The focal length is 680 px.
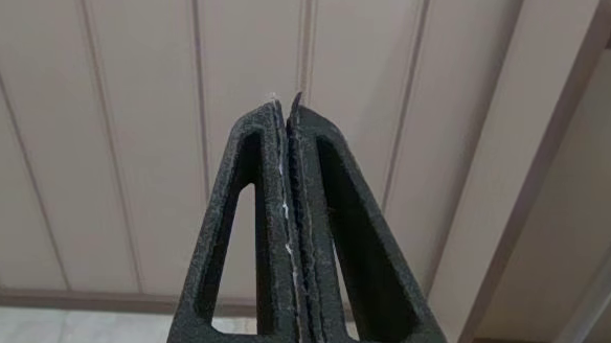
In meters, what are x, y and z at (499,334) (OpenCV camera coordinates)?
(0.299, 0.254, 1.117)

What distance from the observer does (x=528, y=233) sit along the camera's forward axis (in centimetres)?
93.3

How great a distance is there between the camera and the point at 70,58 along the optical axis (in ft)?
2.429

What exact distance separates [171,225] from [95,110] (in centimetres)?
23.1

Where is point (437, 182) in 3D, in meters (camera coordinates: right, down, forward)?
(0.166, 0.013, 0.899)

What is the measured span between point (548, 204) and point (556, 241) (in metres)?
0.075

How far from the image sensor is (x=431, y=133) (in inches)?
32.98

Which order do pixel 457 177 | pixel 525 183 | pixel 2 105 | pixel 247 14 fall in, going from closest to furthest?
1. pixel 525 183
2. pixel 247 14
3. pixel 2 105
4. pixel 457 177

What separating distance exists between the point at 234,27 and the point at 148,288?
1.703ft

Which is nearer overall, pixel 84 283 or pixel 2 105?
pixel 2 105

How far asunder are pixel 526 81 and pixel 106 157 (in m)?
0.505

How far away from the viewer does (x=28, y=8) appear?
689mm

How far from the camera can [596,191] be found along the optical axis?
87.3 cm

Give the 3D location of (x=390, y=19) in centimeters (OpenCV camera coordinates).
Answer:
(8.7, -15.8, 72.0)

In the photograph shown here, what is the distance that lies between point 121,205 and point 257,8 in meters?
0.371

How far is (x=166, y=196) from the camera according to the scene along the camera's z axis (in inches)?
36.05

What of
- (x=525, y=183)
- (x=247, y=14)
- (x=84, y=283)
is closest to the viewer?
(x=525, y=183)

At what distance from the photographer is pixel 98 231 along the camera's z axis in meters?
0.966

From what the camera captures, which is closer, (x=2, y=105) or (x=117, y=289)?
(x=2, y=105)

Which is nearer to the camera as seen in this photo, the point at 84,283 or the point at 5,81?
the point at 5,81

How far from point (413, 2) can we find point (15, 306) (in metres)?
0.801

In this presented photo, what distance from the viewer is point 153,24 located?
71.3 centimetres

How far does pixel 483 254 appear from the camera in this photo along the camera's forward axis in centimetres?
78.0
